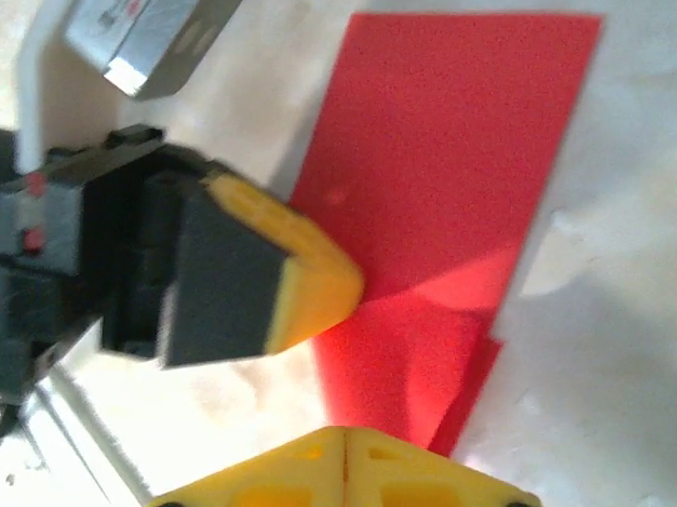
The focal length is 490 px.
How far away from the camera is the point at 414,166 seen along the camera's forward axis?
17.6 centimetres

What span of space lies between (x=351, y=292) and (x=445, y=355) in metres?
0.038

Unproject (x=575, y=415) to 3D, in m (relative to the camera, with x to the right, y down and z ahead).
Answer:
(0.067, 0.046, 0.137)

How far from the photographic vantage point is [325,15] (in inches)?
8.25

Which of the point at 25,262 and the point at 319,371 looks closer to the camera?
the point at 25,262

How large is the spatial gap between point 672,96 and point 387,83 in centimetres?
9.3

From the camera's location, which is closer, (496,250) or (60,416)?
(496,250)

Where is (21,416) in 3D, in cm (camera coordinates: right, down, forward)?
(-21.3, 11.0, 32.7)

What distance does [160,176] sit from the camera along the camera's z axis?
148mm

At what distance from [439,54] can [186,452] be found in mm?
203

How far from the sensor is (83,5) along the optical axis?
12.3cm

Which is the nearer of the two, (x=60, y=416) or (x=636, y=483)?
(x=636, y=483)

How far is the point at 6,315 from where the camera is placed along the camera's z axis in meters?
0.122

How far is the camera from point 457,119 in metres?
0.168

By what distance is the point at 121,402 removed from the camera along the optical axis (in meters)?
0.262

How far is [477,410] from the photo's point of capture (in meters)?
0.152

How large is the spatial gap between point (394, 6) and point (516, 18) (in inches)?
1.97

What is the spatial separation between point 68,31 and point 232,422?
0.521 ft

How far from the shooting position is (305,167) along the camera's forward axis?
0.676ft

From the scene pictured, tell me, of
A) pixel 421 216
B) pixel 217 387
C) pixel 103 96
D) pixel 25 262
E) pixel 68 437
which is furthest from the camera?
pixel 68 437

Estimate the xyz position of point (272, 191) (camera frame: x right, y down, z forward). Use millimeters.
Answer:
(-28, -27, 215)

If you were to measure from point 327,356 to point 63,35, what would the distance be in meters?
0.130

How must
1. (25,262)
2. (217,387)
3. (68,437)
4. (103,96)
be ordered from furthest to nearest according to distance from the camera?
(68,437) → (217,387) → (103,96) → (25,262)
